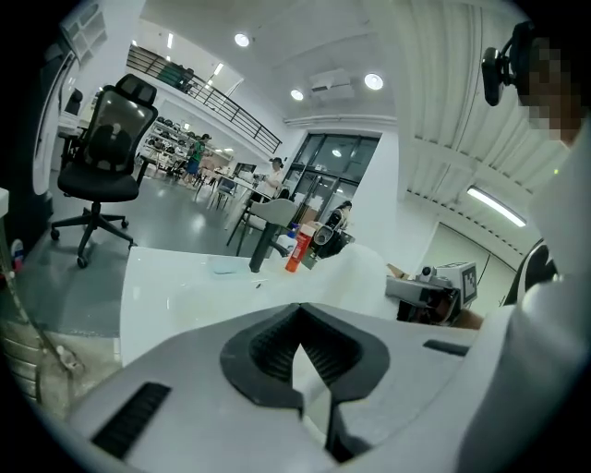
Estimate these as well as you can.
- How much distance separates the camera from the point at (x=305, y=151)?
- 19.4 ft
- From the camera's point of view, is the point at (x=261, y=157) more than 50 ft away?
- No
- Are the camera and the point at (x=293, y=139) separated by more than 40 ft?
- No
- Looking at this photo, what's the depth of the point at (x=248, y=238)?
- 7.3 ft
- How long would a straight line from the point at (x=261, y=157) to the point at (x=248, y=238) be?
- 17.8 ft
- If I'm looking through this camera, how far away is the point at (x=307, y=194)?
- 17.5 ft
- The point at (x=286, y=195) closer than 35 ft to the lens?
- Yes
